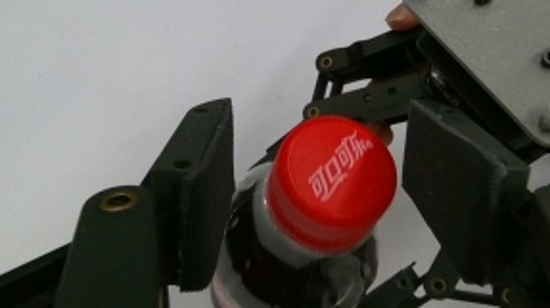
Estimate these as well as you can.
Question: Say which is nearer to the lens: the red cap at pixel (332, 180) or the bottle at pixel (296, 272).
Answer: The red cap is closer to the camera.

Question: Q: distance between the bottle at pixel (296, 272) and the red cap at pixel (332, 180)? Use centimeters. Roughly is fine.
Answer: Close to 4 cm.

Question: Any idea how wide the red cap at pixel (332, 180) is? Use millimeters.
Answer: Approximately 30 mm.

